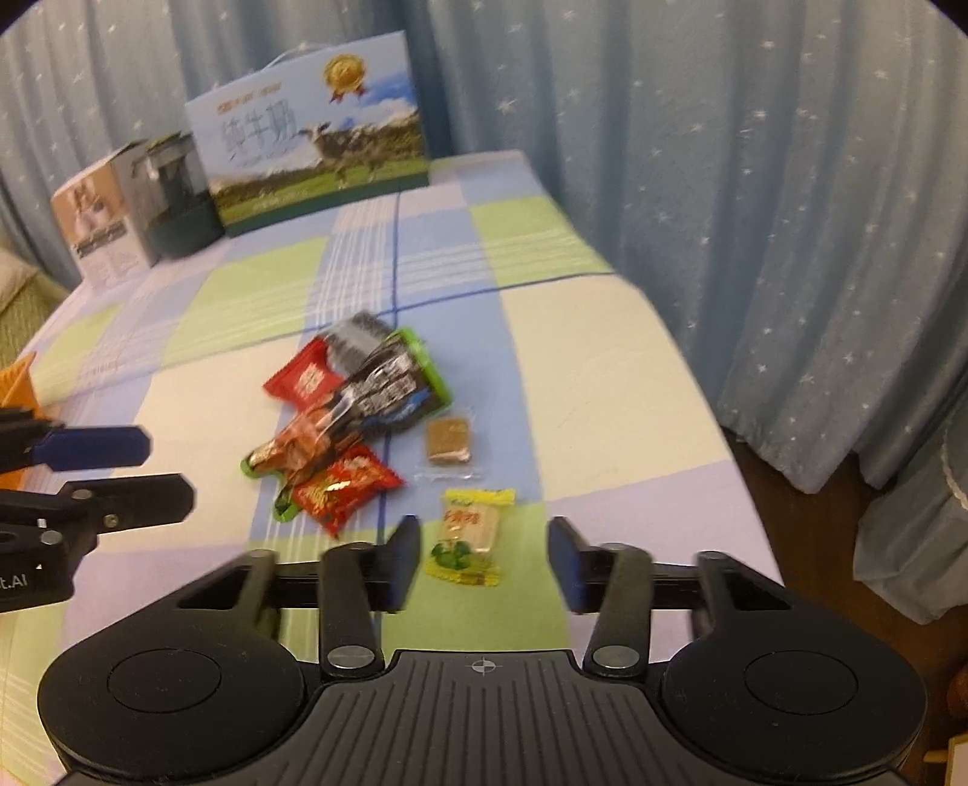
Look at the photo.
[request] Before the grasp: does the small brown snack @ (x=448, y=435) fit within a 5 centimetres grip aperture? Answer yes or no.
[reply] Yes.
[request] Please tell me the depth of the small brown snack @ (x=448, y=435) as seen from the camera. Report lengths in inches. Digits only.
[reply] 9
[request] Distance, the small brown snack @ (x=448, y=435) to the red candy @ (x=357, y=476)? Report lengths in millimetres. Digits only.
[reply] 50
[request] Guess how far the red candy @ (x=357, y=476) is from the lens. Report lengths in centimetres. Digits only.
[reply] 21
